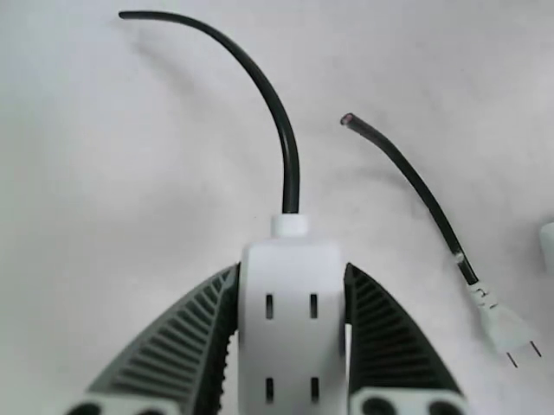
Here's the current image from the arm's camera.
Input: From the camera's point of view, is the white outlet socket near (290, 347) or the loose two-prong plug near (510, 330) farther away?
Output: the loose two-prong plug
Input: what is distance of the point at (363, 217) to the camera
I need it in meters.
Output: about 0.193 m
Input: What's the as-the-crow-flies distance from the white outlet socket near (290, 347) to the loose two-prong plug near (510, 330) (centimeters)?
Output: about 15.5 cm
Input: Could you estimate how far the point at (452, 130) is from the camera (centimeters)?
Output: about 17.8 cm
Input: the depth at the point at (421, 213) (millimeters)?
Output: about 190 mm
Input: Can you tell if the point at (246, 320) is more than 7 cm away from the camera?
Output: yes
